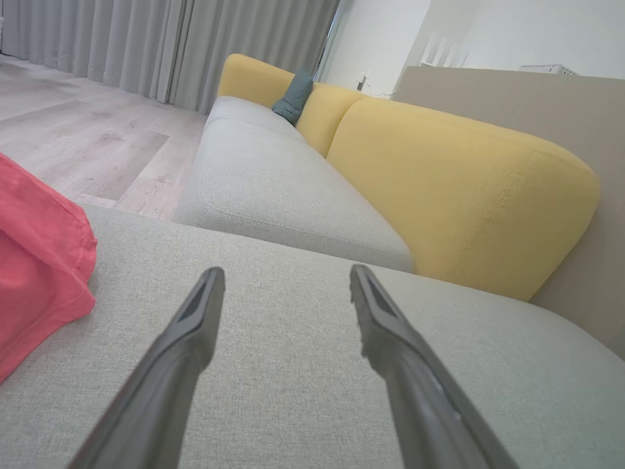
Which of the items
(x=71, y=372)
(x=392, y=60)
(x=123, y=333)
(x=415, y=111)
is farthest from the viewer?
(x=392, y=60)

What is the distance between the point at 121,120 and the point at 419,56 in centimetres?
198.3

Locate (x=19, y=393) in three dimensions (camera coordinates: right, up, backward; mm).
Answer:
(-184, -100, -175)

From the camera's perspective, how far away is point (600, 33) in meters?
1.172

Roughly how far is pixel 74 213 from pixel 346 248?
21.42 inches

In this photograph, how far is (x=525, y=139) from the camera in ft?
2.462

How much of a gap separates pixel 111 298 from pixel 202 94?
3685mm

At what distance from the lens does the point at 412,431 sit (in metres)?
0.063

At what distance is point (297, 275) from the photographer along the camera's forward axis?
42.1cm

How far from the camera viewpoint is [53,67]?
2957mm

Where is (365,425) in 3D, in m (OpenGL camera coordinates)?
(0.043, -0.154, -0.252)

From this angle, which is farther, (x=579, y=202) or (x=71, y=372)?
(x=579, y=202)

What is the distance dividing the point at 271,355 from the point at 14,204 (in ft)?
0.762

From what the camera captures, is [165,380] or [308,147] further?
[308,147]

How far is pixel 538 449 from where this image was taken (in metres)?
0.299

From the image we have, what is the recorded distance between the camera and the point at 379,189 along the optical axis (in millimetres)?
1137

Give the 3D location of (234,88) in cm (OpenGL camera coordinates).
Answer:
(-65.1, 122.3, -265.3)

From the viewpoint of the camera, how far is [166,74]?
3.210 m

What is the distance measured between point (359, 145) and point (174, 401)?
141.0 cm

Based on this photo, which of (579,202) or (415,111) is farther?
(415,111)

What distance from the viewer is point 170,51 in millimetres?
3143

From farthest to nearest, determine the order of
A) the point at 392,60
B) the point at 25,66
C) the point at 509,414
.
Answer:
the point at 25,66 → the point at 392,60 → the point at 509,414

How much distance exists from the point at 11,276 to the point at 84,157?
155.6 cm
